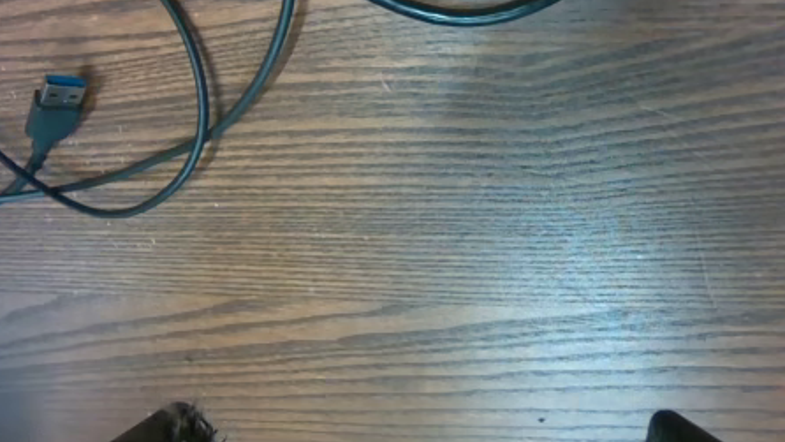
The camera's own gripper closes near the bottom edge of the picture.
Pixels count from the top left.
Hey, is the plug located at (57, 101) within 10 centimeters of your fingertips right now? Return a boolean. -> False
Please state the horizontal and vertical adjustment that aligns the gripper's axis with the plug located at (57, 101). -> Left 14.2 centimeters and up 2.6 centimeters
